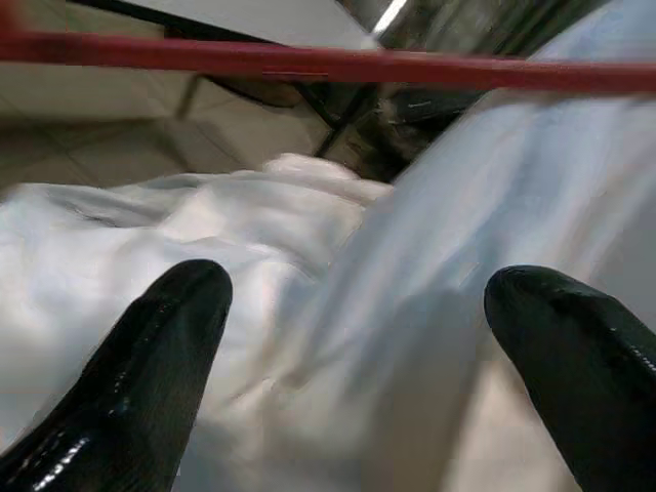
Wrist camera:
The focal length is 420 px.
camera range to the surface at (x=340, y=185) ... 28.3 centimeters
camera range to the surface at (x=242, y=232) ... 24.5 centimeters
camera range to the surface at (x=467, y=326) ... 10.5 centimeters
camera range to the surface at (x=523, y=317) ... 8.8 centimeters
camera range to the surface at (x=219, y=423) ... 12.5 centimeters
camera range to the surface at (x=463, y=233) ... 12.1 centimeters
